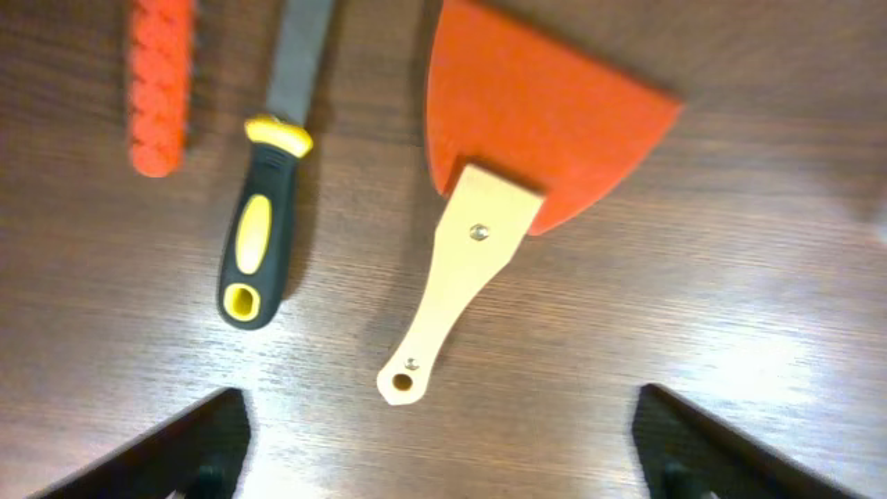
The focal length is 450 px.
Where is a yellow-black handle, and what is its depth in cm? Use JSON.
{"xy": [254, 269], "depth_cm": 19.5}
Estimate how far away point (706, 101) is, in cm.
16.9
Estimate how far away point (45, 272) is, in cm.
23.9
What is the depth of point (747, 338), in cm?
20.7
